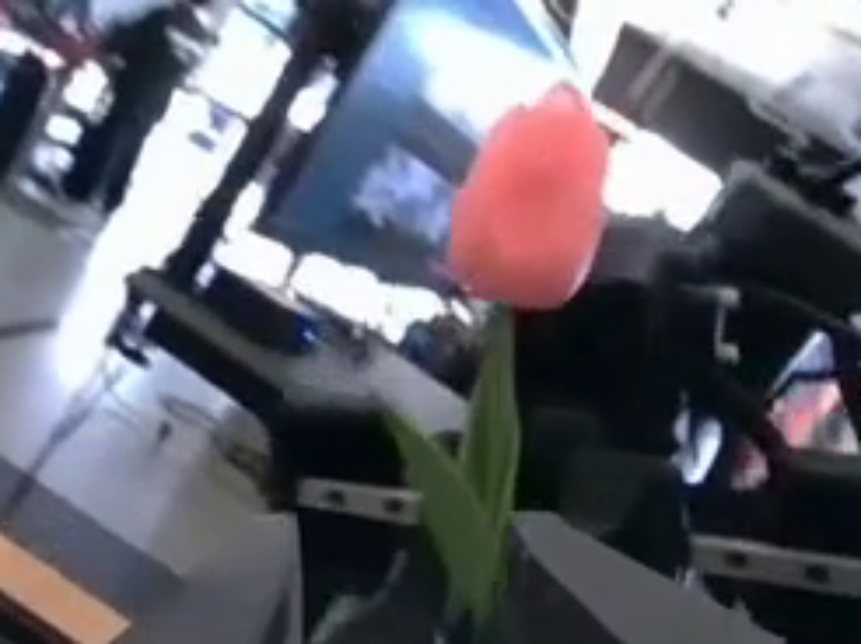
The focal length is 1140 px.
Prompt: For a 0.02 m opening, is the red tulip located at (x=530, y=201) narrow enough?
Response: No

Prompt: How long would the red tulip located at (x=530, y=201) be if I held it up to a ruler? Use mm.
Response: It's 50 mm long.

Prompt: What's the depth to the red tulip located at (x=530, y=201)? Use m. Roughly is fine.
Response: Depth: 0.24 m.

